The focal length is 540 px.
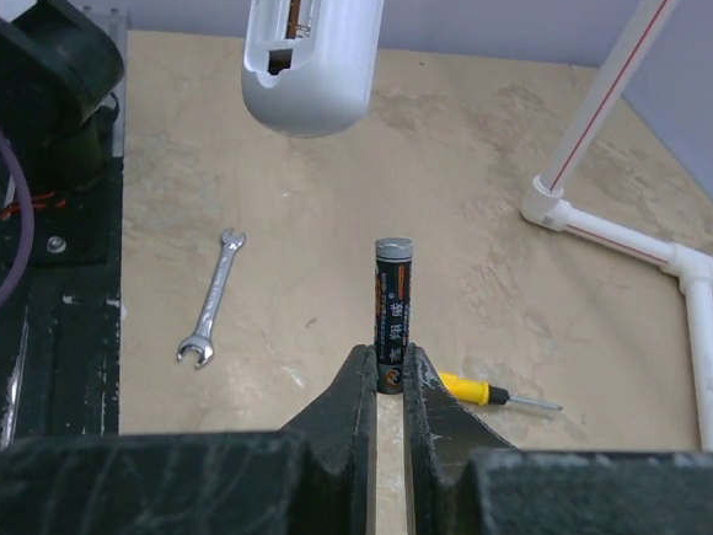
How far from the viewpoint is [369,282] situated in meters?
0.475

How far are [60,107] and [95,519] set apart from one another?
0.421 metres

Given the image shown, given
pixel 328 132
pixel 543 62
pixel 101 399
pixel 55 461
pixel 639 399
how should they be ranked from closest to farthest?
pixel 55 461 < pixel 328 132 < pixel 101 399 < pixel 639 399 < pixel 543 62

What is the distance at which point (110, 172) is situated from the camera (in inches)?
19.59

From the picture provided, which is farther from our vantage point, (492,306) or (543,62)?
(543,62)

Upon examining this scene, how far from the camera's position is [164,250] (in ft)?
1.501

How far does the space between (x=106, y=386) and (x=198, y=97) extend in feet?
1.131

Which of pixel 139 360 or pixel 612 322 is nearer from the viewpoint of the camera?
pixel 139 360

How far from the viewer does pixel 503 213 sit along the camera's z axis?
0.568m

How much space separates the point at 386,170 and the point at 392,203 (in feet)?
0.166

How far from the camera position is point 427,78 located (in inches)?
28.27

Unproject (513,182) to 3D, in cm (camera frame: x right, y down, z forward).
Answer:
(18.3, -9.9, 60.7)

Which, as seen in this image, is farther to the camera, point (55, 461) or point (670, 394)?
point (670, 394)

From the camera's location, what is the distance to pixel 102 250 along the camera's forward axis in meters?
0.442

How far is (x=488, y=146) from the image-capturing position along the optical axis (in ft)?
2.112

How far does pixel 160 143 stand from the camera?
0.539 meters

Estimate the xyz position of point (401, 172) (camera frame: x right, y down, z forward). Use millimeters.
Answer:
(50, -103, 578)

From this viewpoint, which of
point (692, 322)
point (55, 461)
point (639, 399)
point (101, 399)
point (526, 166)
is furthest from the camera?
point (526, 166)

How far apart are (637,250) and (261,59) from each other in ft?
1.666

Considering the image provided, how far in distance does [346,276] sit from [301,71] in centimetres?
33.1

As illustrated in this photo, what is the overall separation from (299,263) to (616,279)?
327 mm

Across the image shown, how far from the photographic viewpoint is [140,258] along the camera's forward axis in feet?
1.469

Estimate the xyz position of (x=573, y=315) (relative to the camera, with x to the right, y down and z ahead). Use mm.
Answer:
(207, 46, 494)
